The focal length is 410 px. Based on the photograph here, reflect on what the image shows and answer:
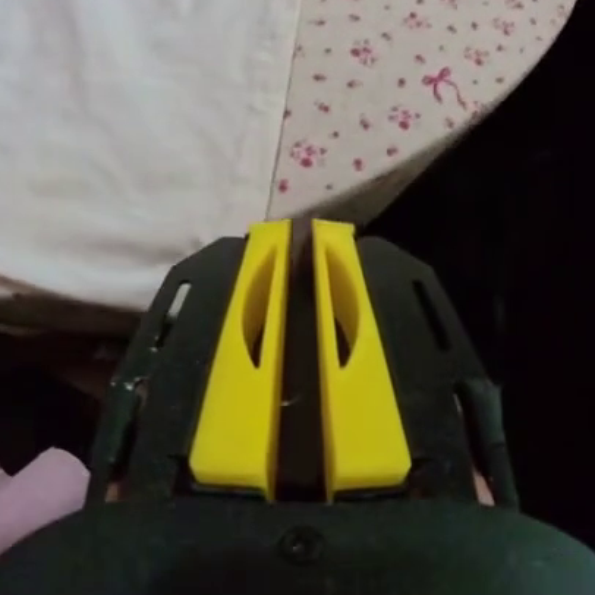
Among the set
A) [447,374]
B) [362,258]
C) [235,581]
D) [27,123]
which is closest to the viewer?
[235,581]

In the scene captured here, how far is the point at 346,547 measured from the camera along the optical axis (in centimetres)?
5.0

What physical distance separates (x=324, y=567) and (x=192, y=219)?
0.555 ft

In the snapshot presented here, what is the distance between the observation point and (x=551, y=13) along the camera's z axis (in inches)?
8.66

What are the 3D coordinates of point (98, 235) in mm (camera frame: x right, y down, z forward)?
(-99, -29, 189)

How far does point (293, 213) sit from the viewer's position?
0.200 m

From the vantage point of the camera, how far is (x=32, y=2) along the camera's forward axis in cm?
18.9

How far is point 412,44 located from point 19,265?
25.6 cm

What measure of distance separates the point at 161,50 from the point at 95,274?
12.9 cm

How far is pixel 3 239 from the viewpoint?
185 millimetres

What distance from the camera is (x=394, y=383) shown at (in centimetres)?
7.5

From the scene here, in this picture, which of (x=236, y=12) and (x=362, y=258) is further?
(x=236, y=12)

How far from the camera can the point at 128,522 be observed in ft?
0.170

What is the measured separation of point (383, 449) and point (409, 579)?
0.075 ft

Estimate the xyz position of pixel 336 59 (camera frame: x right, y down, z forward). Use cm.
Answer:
(2.2, -13.2, 20.3)

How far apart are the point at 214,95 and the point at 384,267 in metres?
0.153

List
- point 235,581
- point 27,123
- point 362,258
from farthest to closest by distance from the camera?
point 27,123 → point 362,258 → point 235,581

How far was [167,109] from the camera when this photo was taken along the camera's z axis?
19.3 centimetres

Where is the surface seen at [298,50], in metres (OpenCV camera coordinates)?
(0.000, -0.137, 0.201)

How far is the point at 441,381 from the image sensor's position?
75mm

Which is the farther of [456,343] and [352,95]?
[352,95]

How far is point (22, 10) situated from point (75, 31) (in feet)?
0.174

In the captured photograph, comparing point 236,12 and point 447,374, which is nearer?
point 447,374
